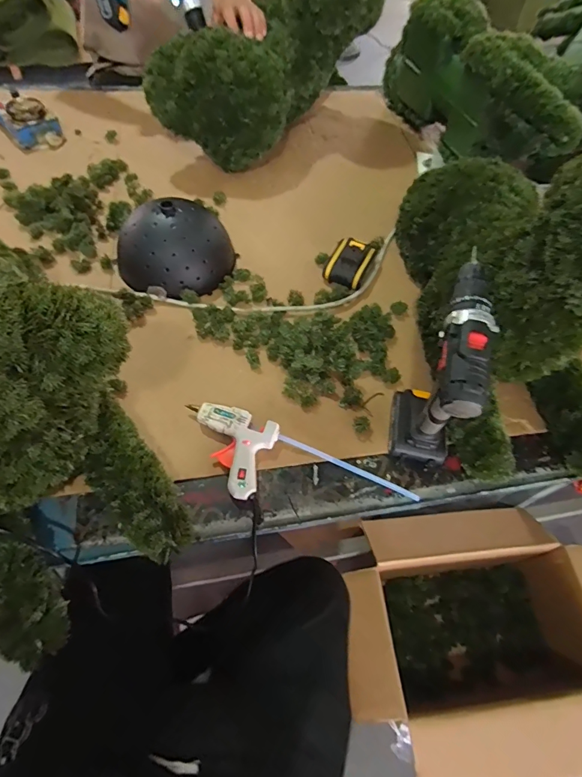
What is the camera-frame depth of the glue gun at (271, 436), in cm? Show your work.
Edge pixels: (185, 405), (418, 501)
Physical size across the line of sight ≈ 33.4 cm
Size in pixels = √((418 - 185)² + (501 - 405)²) = 252 px
Focal length ≈ 420 px
Depth = focal length × physical size / size in pixels = 420 × 33.4 / 252 = 55.7 cm
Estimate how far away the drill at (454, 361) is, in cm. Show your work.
Edge pixels: (484, 272), (389, 454)
Physical size across the line of sight ≈ 26.2 cm
Size in pixels = √((484 - 389)² + (454 - 272)²) = 205 px
Depth = focal length × physical size / size in pixels = 420 × 26.2 / 205 = 53.7 cm
